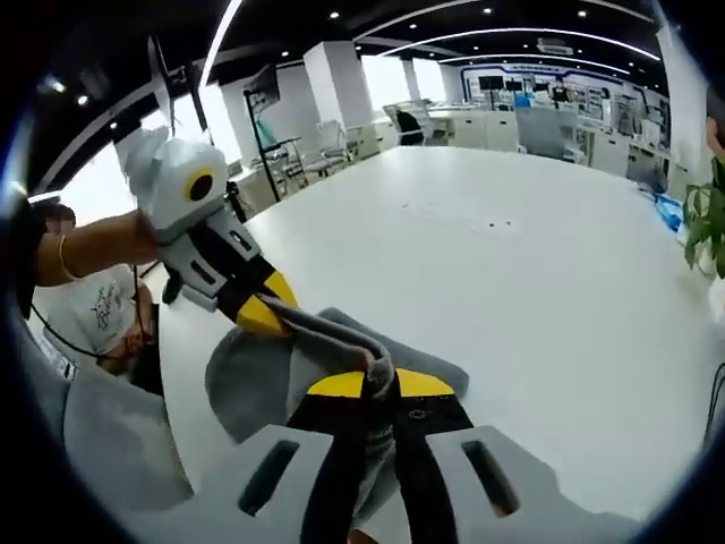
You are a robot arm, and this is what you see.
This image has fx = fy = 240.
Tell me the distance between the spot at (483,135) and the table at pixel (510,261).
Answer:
approx. 2.508 metres
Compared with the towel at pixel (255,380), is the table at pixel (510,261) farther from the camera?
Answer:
yes
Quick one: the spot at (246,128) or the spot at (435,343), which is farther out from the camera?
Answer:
the spot at (246,128)
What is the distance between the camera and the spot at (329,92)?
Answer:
approx. 3.450 metres
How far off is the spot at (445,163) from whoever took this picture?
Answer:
approx. 0.723 metres
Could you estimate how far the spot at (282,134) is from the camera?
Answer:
approx. 3.922 metres
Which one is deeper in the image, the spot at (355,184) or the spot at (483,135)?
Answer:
the spot at (483,135)
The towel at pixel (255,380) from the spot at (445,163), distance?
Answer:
approx. 0.783 metres
